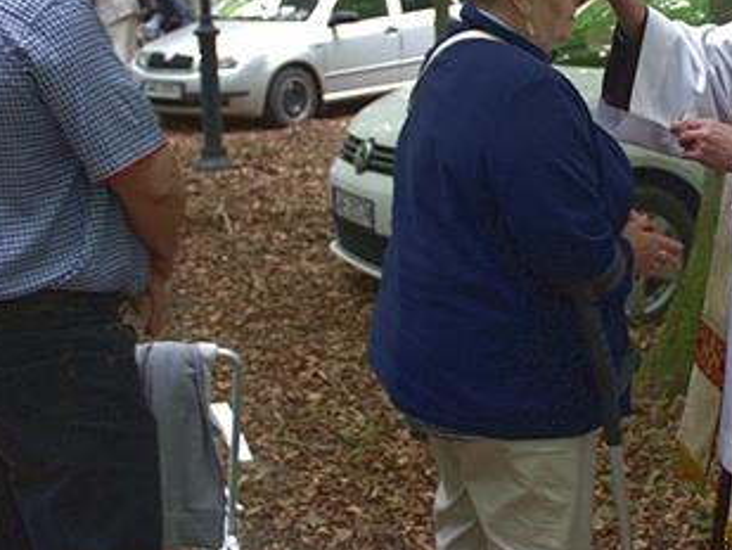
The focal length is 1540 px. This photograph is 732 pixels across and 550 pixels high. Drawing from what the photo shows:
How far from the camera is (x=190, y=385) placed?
12.9 feet

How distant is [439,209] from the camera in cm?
326

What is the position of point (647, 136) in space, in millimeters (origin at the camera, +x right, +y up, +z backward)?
(710, 350, -3838)

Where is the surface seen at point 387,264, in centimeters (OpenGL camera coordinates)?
(5, 2, -352)

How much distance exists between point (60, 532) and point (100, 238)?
587mm

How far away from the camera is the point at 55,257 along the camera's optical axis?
297 centimetres

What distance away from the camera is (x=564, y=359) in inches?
130

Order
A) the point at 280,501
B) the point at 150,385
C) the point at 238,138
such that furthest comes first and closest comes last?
the point at 238,138 → the point at 280,501 → the point at 150,385

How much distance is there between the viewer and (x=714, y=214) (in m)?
5.56

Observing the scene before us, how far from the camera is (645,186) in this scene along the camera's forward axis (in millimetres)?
7337

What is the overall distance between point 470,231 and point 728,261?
2.39ft

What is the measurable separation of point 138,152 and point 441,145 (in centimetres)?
64

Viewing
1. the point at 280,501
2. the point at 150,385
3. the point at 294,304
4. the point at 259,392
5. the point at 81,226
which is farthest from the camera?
the point at 294,304

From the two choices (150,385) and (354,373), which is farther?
(354,373)

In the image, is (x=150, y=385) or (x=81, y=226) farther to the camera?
(x=150, y=385)

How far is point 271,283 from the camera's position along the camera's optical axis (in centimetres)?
920

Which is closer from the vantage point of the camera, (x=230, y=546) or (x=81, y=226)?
(x=81, y=226)

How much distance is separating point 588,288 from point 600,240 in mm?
116

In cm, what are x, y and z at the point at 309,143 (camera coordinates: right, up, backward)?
(-52, 124, -1463)

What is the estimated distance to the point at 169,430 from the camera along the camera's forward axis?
12.9ft

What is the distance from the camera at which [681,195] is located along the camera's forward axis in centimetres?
744

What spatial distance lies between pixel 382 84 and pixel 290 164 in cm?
382

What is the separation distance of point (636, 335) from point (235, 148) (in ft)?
26.5
